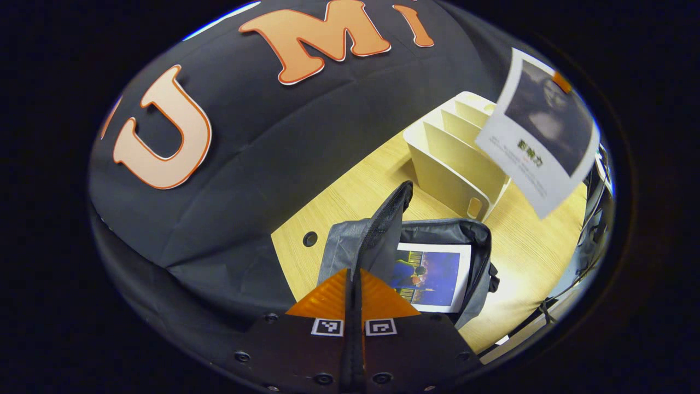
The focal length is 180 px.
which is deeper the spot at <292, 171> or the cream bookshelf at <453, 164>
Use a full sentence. Of the spot at <292, 171> and the cream bookshelf at <453, 164>, the one with the larger depth is the spot at <292, 171>.
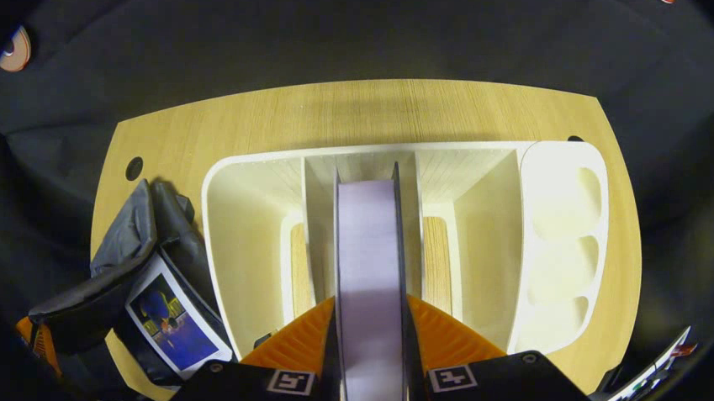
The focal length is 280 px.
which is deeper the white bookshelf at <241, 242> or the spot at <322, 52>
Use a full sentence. Of the white bookshelf at <241, 242> and the spot at <322, 52>, the one with the larger depth is the spot at <322, 52>.
